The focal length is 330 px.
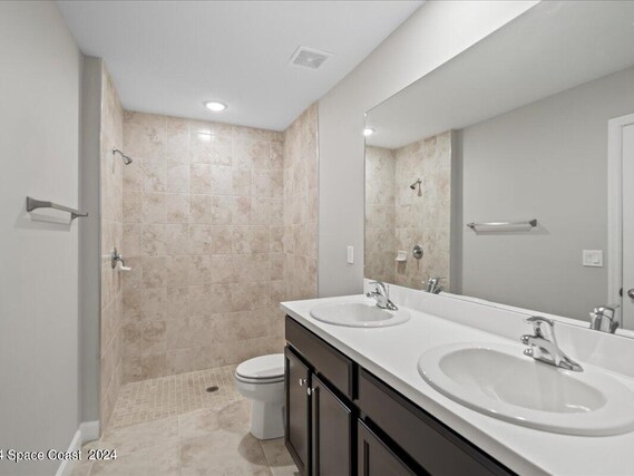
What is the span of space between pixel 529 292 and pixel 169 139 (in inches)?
116

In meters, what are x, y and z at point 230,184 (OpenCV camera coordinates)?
(-0.83, -0.51, 3.18)

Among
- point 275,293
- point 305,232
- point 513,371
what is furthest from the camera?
point 275,293

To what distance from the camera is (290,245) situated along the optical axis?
319 centimetres

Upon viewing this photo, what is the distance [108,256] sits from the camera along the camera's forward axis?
224 cm

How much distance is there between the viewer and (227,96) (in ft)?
8.45

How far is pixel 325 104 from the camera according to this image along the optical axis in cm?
252

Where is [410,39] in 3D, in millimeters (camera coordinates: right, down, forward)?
(469, -994, 1658)

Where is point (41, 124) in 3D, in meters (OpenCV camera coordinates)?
(-1.17, -0.48, 1.41)

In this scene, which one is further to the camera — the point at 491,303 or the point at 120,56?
the point at 120,56

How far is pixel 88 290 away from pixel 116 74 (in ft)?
4.71

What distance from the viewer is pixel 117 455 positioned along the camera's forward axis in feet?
6.24

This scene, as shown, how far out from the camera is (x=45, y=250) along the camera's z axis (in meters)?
1.45

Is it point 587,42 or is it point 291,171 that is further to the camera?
point 291,171

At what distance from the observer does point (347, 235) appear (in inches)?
89.1

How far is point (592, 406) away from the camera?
0.79 meters

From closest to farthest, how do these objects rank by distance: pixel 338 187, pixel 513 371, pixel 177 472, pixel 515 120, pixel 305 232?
pixel 513 371 < pixel 515 120 < pixel 177 472 < pixel 338 187 < pixel 305 232

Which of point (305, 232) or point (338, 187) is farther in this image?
point (305, 232)

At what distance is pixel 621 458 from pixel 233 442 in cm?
199

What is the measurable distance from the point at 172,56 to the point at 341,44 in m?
1.03

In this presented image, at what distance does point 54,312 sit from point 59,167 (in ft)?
2.28

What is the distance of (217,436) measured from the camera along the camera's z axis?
209cm

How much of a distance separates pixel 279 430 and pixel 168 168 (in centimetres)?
230
